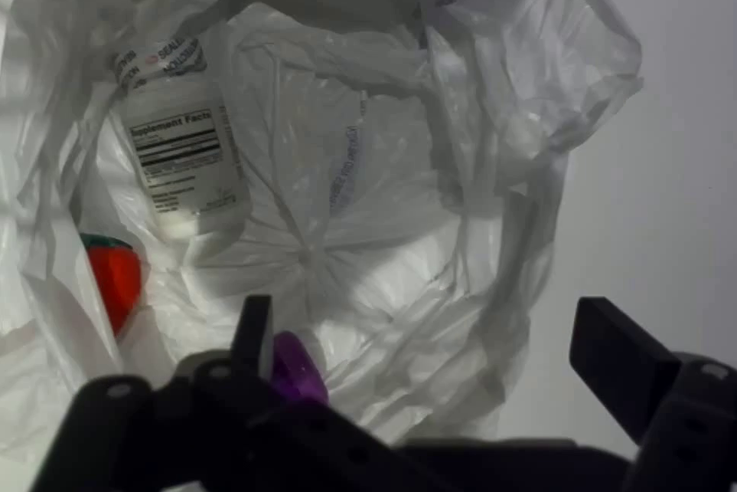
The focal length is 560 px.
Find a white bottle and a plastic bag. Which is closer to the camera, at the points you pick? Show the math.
White bottle: pixel (172, 111), depth: about 23.6 cm
Plastic bag: pixel (417, 83), depth: about 30.5 cm
Compare the depths: 23.6 < 30.5
Closer to the camera: white bottle
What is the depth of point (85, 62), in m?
0.22
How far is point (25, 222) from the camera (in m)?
0.21
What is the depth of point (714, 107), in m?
0.38
